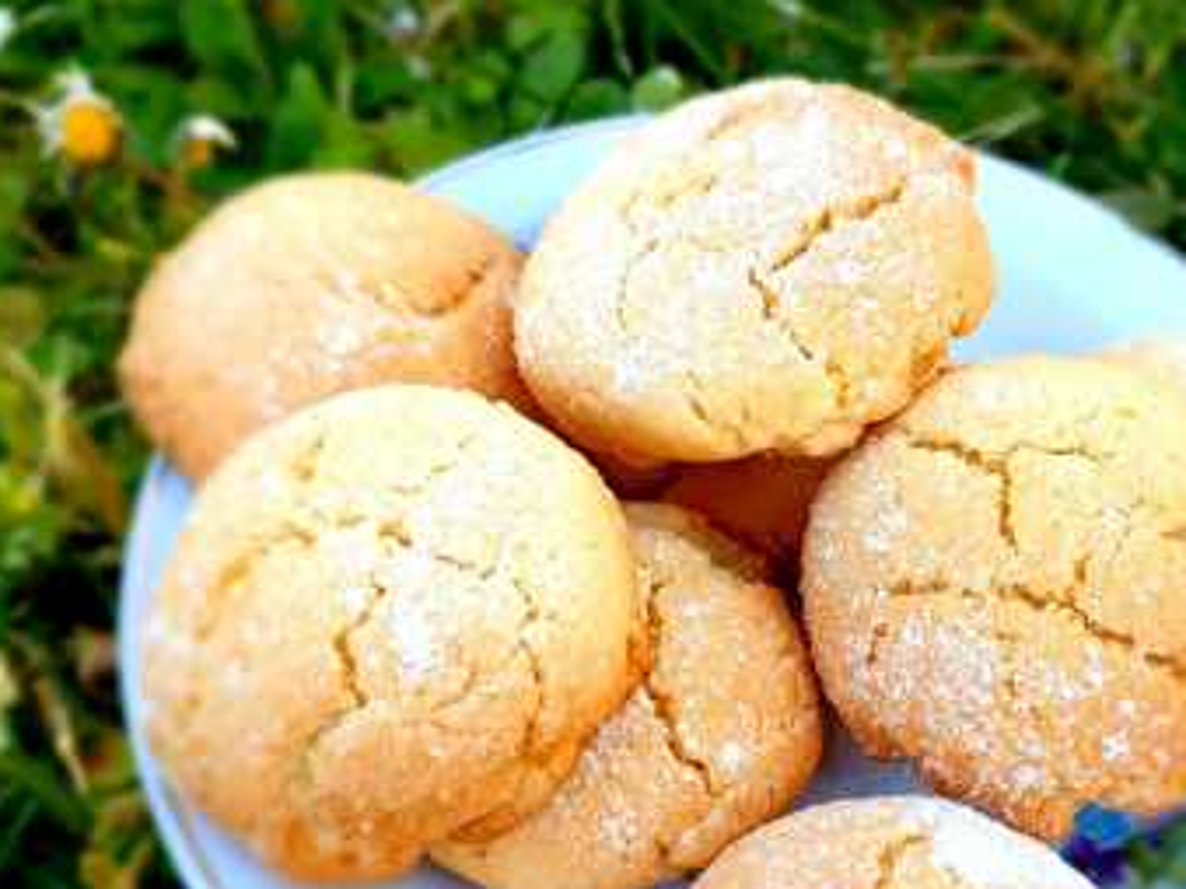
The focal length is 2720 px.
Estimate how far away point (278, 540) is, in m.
0.354
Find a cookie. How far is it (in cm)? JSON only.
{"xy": [390, 631], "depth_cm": 34.7}
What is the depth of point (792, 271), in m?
0.353
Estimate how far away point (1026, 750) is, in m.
0.347
